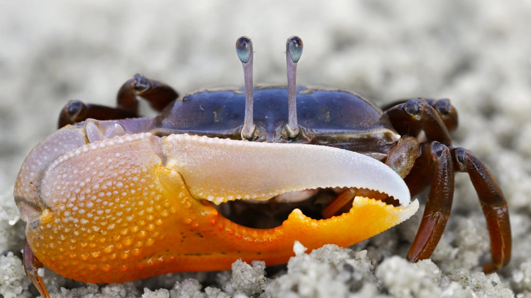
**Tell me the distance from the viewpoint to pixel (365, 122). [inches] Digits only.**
2.8

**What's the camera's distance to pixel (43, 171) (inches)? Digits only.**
2.5

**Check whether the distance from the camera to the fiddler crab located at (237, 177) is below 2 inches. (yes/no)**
no

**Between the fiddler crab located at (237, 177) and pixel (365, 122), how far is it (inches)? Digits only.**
0.6

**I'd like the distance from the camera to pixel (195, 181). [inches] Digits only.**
2.4

